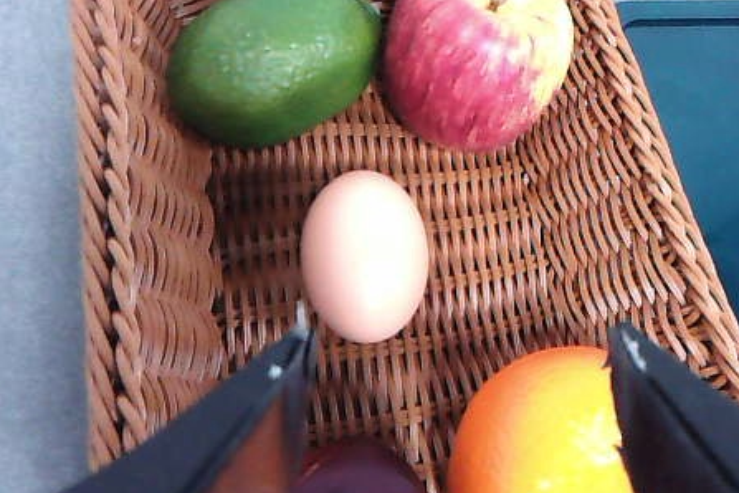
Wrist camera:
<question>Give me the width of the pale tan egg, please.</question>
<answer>Looks like 0.042 m.</answer>
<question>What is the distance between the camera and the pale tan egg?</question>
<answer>0.244 m from the camera.</answer>
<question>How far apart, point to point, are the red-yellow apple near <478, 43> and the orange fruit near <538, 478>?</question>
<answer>It's about 0.139 m.</answer>
